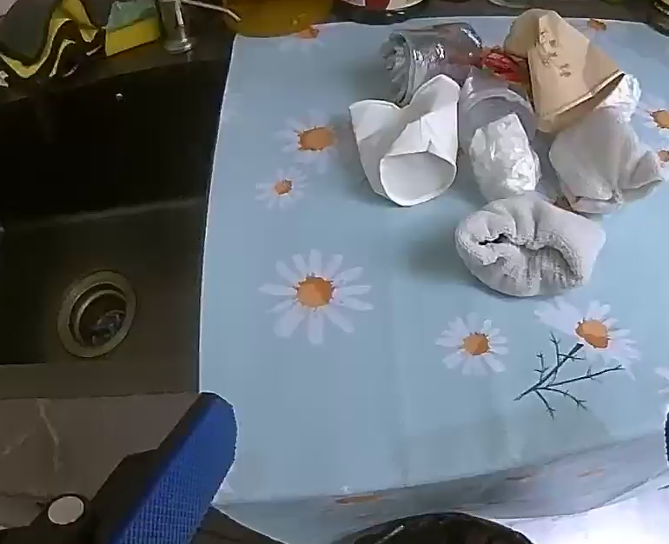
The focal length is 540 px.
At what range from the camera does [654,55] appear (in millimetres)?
453

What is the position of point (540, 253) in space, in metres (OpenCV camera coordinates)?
(0.120, -0.011, 0.297)

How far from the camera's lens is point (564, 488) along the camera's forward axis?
0.42 m

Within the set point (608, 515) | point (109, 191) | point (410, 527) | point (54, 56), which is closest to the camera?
point (54, 56)

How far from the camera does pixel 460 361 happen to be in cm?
30.3

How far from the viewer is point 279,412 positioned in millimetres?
298

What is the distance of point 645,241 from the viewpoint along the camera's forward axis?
1.095 feet

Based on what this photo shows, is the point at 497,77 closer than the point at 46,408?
No

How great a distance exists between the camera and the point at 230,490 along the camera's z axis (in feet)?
0.91

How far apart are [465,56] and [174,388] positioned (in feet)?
1.04

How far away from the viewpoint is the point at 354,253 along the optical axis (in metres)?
0.35

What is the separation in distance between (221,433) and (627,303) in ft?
0.95

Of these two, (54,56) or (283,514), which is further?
(54,56)

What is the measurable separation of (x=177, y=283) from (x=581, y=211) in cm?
42.5

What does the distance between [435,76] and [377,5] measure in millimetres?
147

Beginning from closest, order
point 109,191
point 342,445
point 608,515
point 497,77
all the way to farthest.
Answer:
point 342,445
point 497,77
point 109,191
point 608,515

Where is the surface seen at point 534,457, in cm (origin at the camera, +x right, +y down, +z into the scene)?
(10.6, 10.4, 26.9)

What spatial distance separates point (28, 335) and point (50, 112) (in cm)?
25.2

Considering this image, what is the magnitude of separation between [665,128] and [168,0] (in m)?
0.48

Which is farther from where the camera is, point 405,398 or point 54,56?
point 54,56

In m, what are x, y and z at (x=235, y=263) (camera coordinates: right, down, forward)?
(-0.066, -0.005, 0.353)

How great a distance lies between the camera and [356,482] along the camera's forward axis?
27.3cm

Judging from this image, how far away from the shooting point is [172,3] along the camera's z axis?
1.494ft
